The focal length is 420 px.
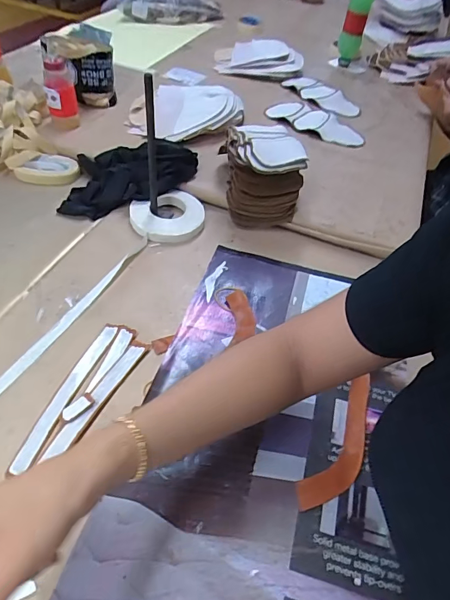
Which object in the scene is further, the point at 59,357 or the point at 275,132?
the point at 275,132

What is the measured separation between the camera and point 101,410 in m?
0.45

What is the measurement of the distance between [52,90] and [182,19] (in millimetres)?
708

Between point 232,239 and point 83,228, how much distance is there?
237mm

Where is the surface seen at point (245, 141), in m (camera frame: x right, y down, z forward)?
(0.029, -0.227, 0.598)

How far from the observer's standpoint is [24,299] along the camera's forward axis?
54.7 centimetres

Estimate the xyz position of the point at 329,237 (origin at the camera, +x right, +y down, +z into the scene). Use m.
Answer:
(0.165, -0.099, 0.661)

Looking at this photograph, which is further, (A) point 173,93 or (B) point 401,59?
(B) point 401,59

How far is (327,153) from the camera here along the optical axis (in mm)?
796

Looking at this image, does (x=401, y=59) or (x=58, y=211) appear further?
(x=401, y=59)

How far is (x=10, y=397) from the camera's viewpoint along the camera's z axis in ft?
1.49

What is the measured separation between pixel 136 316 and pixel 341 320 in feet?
0.93

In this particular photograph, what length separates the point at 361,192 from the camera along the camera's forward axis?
0.72m

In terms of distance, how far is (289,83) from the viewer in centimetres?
100.8

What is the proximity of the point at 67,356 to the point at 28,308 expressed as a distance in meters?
0.10

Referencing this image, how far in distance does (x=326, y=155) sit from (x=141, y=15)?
80.5cm

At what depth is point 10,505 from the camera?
24.3cm

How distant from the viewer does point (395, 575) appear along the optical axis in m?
0.37

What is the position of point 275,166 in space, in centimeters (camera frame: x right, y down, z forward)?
(7.1, -18.9, 59.2)

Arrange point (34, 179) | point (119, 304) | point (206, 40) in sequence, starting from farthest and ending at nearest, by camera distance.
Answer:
1. point (206, 40)
2. point (34, 179)
3. point (119, 304)

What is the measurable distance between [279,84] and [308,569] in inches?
39.01

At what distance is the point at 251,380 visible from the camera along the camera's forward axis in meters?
0.35

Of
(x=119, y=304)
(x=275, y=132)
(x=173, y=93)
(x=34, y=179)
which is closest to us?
(x=119, y=304)
